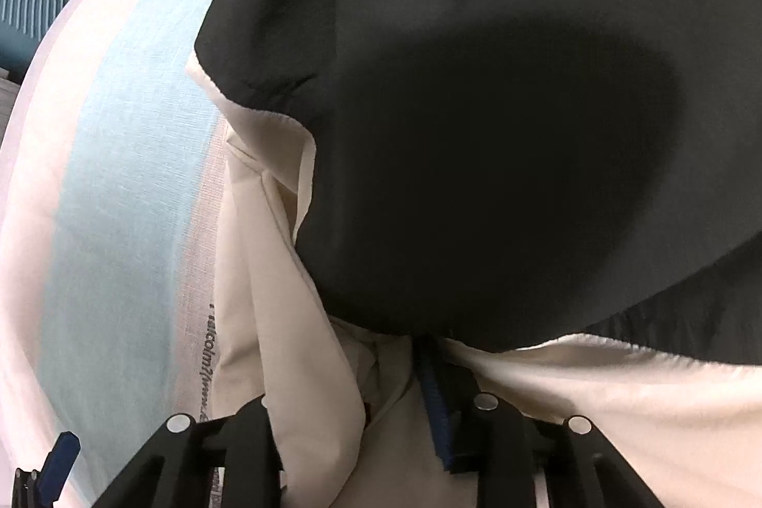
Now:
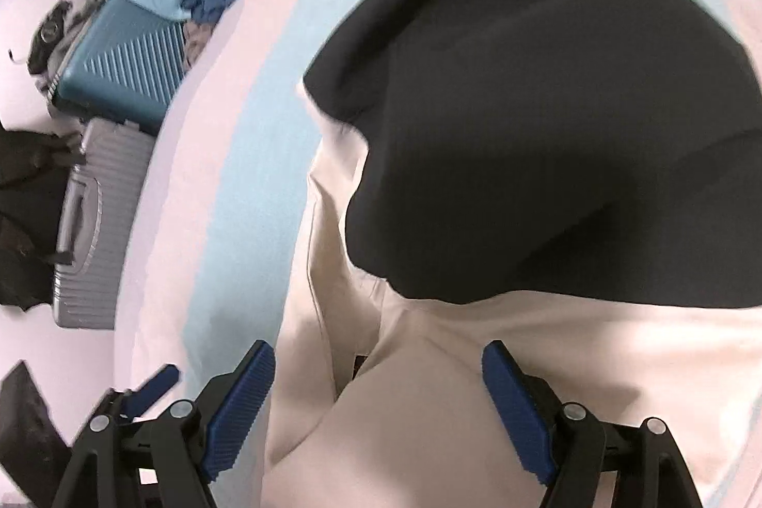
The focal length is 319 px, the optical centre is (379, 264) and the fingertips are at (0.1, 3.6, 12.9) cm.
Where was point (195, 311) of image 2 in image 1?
[47, 341]
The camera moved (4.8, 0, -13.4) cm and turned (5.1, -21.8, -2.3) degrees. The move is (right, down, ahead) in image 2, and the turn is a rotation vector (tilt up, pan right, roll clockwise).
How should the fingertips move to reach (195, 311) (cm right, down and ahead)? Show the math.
Match in image 1: (47, 341)
Lens distortion: too large to triangulate
Depth ≈ 30.3 cm
Right of the camera ≈ -20.0 cm
Down from the camera ≈ 5.2 cm
From the fingertips = (right, down, depth) - fingertips = (-20.0, 5.2, 30.3) - (0.1, 3.6, 12.9) = (-20.1, 1.6, 17.4) cm
Is that point where the fingertips would close? no
